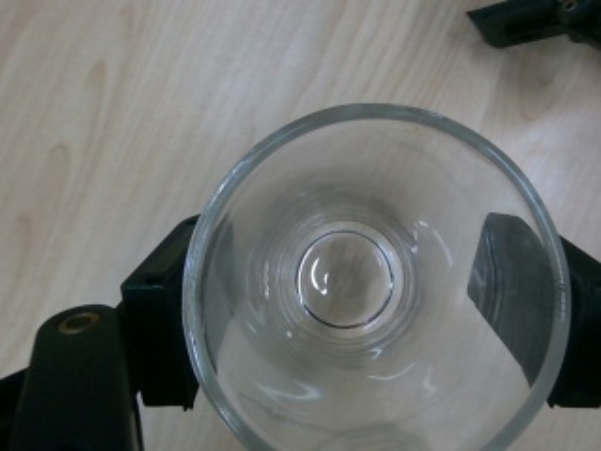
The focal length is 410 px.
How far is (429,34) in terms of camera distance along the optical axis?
21.2cm

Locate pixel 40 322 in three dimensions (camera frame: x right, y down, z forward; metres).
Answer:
(-0.135, 0.050, 0.215)

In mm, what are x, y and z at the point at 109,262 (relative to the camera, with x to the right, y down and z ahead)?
(-99, 19, 215)

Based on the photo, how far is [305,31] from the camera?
21.8 centimetres

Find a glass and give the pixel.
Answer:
(376, 277)

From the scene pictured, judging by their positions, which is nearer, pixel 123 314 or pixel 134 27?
pixel 123 314

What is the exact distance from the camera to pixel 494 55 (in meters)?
0.207

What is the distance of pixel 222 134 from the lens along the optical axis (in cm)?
21.6

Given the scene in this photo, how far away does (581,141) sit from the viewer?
0.650 feet

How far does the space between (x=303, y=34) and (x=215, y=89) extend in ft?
0.183

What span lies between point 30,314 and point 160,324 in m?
0.186

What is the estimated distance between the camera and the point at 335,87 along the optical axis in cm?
21.3

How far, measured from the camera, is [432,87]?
0.209 metres

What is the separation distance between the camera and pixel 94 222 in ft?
0.715

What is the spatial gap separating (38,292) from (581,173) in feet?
0.935

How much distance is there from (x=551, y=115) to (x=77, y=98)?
25.1 cm

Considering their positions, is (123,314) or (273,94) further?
(273,94)

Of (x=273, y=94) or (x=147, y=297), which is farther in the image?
(x=273, y=94)
